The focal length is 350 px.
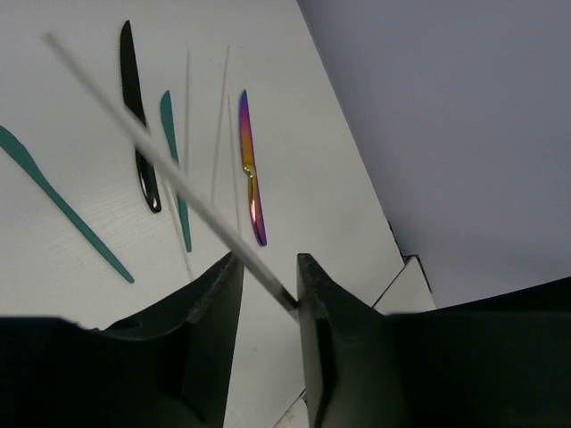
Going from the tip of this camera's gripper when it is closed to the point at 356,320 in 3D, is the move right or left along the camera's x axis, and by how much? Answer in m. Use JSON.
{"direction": "right", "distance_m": 0.022}

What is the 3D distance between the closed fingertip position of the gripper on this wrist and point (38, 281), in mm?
244

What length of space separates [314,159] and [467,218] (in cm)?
30.6

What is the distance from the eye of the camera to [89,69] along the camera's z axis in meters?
0.34

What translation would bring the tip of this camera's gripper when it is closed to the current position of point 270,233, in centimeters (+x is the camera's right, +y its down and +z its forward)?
(-0.9, 0.1, 31.7)

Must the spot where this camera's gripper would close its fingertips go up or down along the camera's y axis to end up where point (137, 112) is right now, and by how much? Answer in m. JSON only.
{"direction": "up", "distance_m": 0.130}

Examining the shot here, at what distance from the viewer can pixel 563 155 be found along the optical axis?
49.8cm

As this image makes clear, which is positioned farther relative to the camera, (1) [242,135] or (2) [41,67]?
(1) [242,135]

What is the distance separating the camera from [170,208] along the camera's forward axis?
37.7 cm

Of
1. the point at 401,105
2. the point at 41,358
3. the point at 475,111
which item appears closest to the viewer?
the point at 41,358

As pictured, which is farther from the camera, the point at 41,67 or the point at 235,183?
the point at 235,183

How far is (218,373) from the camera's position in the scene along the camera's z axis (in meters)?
0.10

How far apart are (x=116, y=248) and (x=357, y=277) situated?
378 millimetres

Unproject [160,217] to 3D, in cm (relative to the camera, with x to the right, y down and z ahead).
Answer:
(-12.9, -0.2, 36.9)

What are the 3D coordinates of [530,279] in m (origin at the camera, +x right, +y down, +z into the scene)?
(0.431, 0.104, 0.597)

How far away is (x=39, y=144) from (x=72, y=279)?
0.403ft

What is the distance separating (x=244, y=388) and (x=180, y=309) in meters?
0.36

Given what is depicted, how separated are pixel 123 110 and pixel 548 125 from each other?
562 millimetres

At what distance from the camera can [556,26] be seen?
448mm

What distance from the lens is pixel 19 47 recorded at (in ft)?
1.01

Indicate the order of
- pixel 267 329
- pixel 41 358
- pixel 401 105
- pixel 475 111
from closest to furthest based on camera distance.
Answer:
1. pixel 41 358
2. pixel 267 329
3. pixel 475 111
4. pixel 401 105

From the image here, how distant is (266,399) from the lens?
416mm

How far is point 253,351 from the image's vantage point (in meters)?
0.42

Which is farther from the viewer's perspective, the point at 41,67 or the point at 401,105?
the point at 401,105

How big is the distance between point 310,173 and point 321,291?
454mm

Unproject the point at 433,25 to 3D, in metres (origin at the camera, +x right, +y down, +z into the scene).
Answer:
(0.233, -0.300, 0.532)

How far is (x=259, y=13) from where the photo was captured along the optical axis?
0.53 m
